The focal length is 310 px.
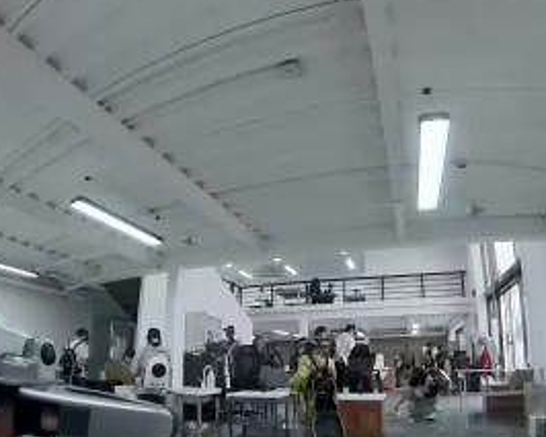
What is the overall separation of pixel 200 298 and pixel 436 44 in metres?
4.59

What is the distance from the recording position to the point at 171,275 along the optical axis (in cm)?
473.4

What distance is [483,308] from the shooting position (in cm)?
430.0

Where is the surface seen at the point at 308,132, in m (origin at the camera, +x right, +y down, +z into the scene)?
(0.260, -0.666, 2.480)

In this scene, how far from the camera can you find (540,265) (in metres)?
3.23

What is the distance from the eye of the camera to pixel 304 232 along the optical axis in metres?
4.07

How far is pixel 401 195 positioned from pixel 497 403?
3.37 m

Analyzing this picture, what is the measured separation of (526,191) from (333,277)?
3.25 meters

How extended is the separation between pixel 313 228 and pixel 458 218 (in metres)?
1.80

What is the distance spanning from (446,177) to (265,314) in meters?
3.66

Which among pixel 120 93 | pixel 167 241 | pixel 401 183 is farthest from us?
pixel 167 241

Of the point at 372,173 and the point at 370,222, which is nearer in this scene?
the point at 372,173

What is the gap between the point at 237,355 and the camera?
444.5 cm

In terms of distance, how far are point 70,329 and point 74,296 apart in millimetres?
604

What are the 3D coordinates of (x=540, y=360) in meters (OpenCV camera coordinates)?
(3.591, 1.684, 2.896)

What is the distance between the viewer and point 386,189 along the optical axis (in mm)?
3044

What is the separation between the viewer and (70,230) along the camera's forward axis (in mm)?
4039

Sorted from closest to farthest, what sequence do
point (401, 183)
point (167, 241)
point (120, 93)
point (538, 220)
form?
point (120, 93)
point (401, 183)
point (538, 220)
point (167, 241)

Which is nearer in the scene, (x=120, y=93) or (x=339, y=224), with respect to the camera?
(x=120, y=93)

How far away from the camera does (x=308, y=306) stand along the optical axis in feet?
16.59

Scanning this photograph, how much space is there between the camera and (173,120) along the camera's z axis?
2.43 metres

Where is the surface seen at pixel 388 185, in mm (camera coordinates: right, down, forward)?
(1100, -356, 2971)

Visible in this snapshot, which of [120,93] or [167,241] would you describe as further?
[167,241]
